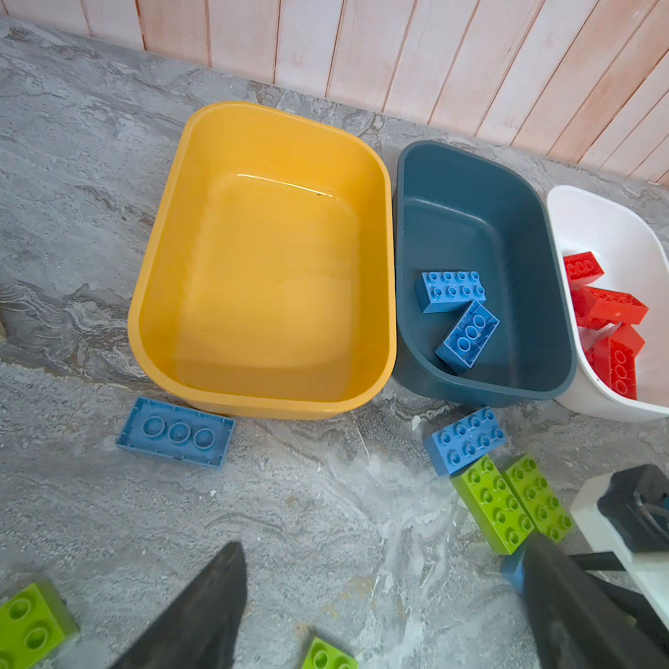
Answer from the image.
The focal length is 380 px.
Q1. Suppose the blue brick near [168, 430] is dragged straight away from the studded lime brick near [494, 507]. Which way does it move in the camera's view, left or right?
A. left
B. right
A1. A

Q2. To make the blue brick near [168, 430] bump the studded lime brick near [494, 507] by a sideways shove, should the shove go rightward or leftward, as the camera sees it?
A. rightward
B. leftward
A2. A

